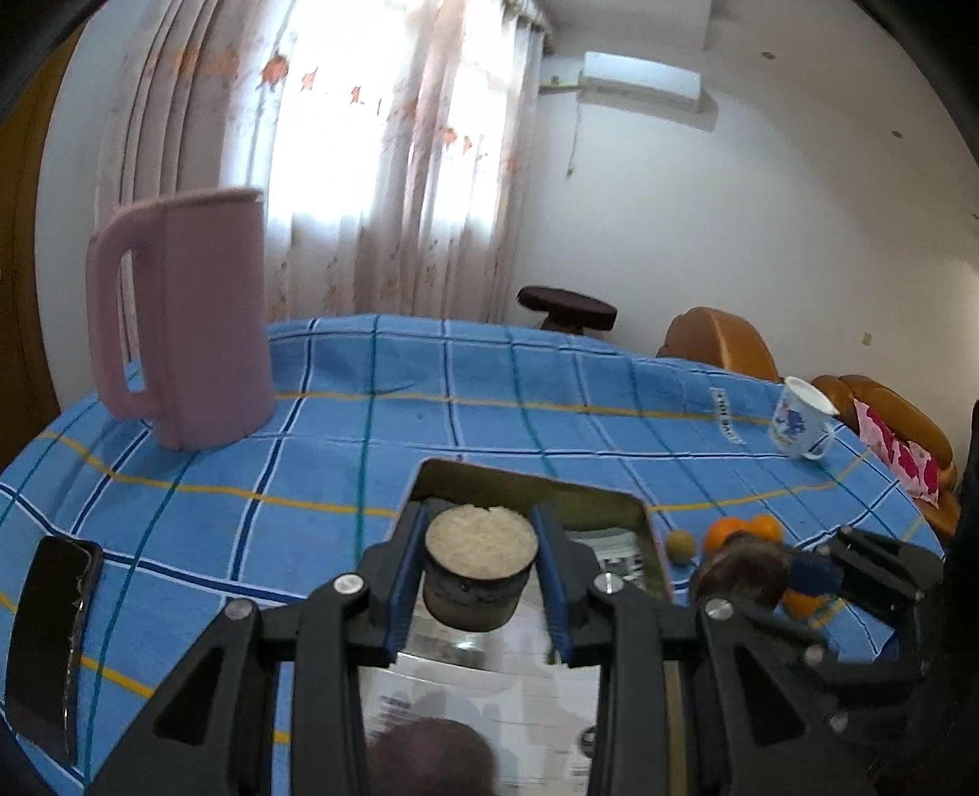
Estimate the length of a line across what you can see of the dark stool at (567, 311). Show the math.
True size ≈ 56.6 cm
Endpoints: (519, 304), (616, 319)
Size in the image = sqrt((616 - 519)^2 + (319 - 304)^2) = 98 px
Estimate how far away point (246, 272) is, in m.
0.245
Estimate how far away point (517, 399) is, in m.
0.403
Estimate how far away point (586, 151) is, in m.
1.986
